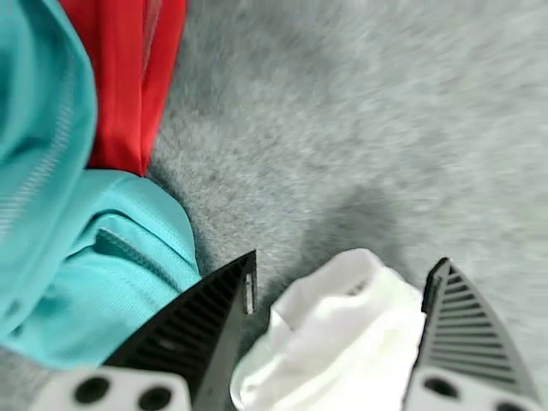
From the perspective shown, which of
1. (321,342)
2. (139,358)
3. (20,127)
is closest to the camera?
(139,358)

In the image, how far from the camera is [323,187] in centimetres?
18.3

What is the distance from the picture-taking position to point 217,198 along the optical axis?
176 mm

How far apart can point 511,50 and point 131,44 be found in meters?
0.17

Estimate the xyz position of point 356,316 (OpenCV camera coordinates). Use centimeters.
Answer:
(3.9, 5.0, 17.0)

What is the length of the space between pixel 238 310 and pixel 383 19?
13.6 cm

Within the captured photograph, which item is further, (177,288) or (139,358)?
(177,288)

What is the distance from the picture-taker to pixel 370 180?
186 millimetres

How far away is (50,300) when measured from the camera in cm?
15.0

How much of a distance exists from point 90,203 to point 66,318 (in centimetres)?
4.9

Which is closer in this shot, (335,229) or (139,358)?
(139,358)

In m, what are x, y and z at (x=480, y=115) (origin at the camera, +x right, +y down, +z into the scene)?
(0.102, -0.041, 0.186)

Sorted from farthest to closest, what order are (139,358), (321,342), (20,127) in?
(321,342), (20,127), (139,358)

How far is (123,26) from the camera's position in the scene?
0.14 m

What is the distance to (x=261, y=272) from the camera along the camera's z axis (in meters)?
0.18

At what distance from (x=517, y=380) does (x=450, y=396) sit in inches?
0.63

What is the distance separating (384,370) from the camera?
17.6 cm

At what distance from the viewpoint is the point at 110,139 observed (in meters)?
0.15

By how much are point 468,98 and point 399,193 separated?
54 millimetres

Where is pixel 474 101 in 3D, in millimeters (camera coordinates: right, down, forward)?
(97, -47, 184)

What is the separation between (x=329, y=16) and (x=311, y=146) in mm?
55

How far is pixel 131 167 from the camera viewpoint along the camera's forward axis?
0.529 ft
